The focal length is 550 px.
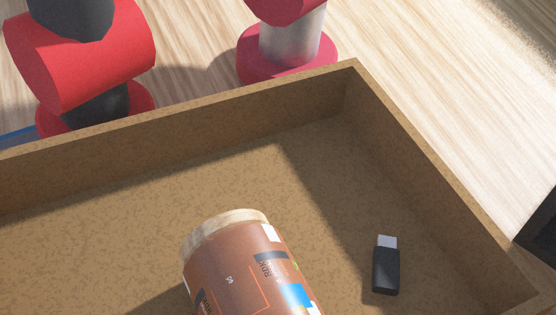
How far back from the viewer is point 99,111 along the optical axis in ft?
1.68

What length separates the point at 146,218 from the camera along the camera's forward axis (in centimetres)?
51.4

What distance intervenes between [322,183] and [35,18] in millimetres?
300

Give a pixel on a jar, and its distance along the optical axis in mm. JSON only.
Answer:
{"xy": [243, 268], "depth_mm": 395}

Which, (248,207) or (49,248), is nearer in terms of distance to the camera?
(49,248)

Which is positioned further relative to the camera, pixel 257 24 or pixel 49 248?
pixel 257 24

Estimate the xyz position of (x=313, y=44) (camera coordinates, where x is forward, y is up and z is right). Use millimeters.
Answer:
(611, 125, 39)

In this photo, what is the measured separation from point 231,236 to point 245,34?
0.32m

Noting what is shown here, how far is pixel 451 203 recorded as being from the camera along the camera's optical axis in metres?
0.49

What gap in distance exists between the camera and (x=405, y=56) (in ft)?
2.33

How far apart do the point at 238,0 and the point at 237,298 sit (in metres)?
0.48

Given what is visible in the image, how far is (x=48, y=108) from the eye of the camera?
19.51 inches

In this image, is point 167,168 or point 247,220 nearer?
point 247,220

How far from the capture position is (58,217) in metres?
0.51

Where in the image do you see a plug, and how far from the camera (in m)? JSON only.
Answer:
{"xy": [385, 266], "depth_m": 0.490}

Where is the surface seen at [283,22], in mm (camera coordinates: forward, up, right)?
(552, 135, 6)

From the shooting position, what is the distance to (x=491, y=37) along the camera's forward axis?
0.75 meters

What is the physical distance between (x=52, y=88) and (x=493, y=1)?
641 mm

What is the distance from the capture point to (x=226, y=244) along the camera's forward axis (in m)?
0.41
